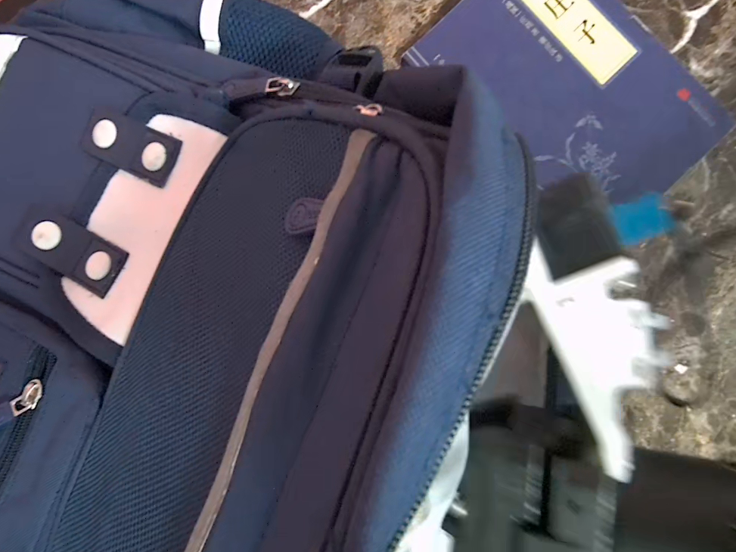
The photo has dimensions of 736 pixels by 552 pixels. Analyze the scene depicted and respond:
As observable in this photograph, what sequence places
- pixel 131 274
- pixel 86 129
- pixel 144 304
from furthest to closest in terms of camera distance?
pixel 86 129 → pixel 131 274 → pixel 144 304

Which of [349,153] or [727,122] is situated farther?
[727,122]

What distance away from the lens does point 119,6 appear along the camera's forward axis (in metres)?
0.297

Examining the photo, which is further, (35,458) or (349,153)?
(35,458)

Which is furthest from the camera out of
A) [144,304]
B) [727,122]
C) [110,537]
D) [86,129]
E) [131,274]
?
[727,122]

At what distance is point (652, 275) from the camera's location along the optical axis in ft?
1.153

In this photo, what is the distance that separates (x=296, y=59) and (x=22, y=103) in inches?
5.91

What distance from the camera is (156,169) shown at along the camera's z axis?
0.844 feet

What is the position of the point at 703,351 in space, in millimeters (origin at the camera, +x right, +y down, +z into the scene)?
(223, 48, 340)

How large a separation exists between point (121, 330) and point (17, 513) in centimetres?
8.8

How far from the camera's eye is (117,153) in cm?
26.4

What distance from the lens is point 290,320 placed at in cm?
17.5

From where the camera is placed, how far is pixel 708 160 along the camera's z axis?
0.373 metres

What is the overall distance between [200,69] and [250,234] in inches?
4.79

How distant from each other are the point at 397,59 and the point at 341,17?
0.169ft

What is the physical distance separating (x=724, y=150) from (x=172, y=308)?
0.389m

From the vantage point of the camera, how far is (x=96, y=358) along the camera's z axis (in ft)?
0.789

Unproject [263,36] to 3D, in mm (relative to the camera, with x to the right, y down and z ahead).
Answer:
(-60, -128, 300)

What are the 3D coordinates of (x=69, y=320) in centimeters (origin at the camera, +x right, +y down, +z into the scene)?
(-14.5, 2.1, 24.5)

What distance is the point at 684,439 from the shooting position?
32.7 centimetres

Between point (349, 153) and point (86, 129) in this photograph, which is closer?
point (349, 153)

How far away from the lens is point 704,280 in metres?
0.352

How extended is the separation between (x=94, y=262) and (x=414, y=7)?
0.285 meters
